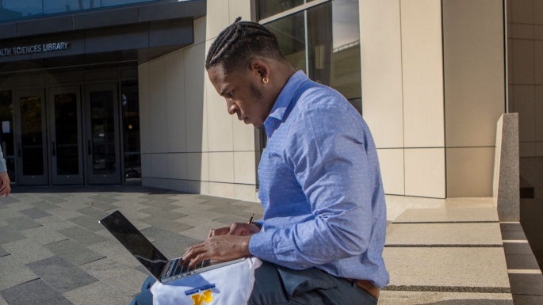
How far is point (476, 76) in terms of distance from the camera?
7222 mm

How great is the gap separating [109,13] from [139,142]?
354cm

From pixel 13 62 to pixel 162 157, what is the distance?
470 centimetres

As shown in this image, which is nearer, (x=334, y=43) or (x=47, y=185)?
(x=334, y=43)

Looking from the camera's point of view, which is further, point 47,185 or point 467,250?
point 47,185

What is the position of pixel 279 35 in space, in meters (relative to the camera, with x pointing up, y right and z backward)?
(2.13, 0.13, -10.10)

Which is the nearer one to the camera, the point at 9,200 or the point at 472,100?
the point at 472,100

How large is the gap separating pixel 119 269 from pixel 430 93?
4567 millimetres

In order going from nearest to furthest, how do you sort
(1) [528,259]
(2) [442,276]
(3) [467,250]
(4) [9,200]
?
(2) [442,276], (3) [467,250], (1) [528,259], (4) [9,200]

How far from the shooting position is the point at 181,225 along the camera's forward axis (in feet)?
24.8

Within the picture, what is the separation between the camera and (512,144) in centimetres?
613

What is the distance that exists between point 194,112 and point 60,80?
499 cm

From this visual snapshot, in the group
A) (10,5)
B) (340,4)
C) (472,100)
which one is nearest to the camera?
(472,100)

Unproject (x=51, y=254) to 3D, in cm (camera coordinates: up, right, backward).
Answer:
(-105, -227, -555)

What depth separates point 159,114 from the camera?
513 inches

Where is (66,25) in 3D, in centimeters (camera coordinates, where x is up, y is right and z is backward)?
(283, -457, -1213)

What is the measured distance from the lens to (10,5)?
45.4 feet

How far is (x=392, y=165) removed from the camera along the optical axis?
789 centimetres

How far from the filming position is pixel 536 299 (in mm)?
3711

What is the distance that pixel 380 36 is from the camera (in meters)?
7.98

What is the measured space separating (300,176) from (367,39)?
6.88m

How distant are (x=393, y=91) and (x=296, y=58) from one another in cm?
254

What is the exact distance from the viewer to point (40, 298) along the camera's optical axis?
4.09m
